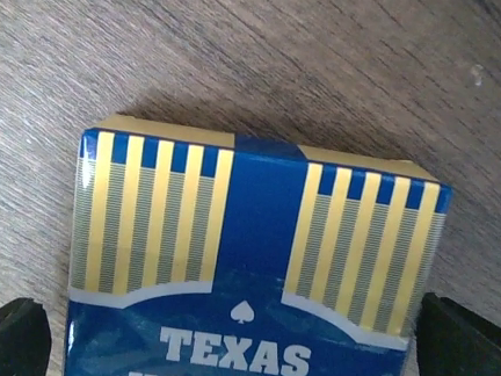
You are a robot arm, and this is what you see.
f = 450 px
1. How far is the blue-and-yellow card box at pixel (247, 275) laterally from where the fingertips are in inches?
Right 0.1in.
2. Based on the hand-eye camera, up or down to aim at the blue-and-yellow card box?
Up.
